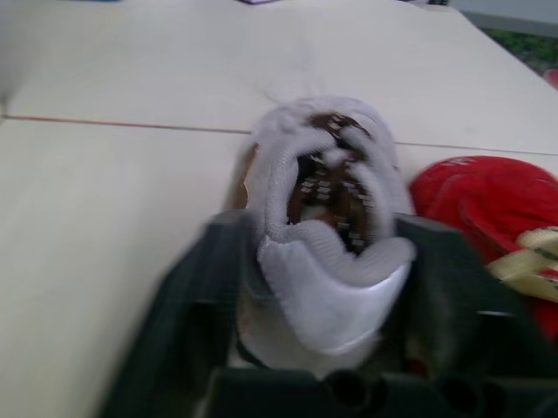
Does the point at (275, 165) lie beyond 7 cm of the camera? Return a boolean. Answer: true
is the point at (227, 127) nearer to camera compared to the point at (411, 291)
Return a boolean. Answer: false
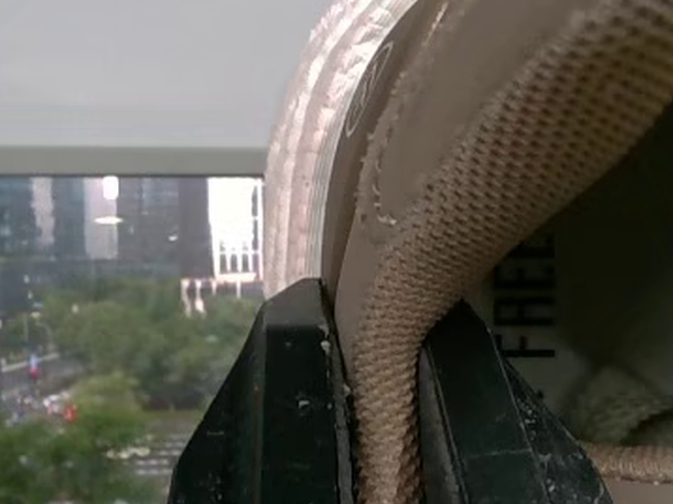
Does the point at (378, 260) lie beyond 9 cm of the camera? Return a boolean. Answer: false
is the point at (514, 283) nearer to camera compared to the point at (331, 271)
Return a boolean. Answer: false
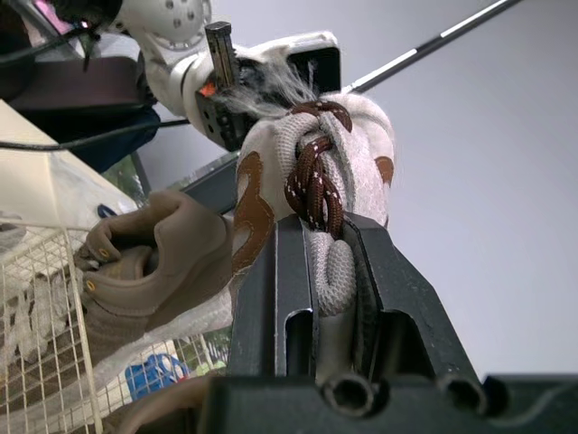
Does the point at (380, 231) lie beyond 6 cm of the camera? Return a boolean. Answer: true
is the point at (414, 271) nearer to camera compared to the point at (117, 369)
Return a boolean. Answer: true
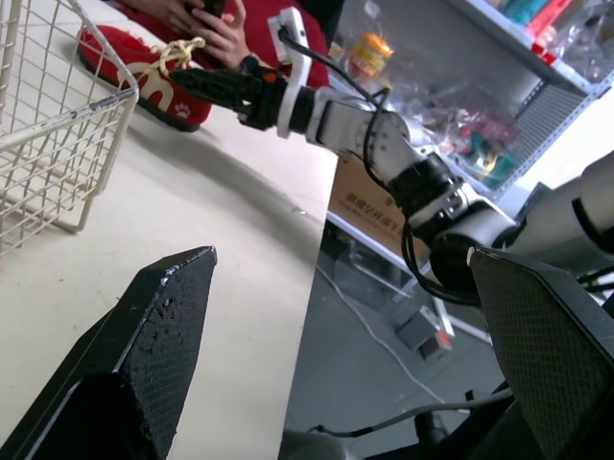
Does the point at (136, 247) lie beyond 40 cm of the camera? Return a boolean. Answer: false
is the point at (374, 158) nearer to camera compared to the point at (217, 127)
Return a boolean. Answer: true
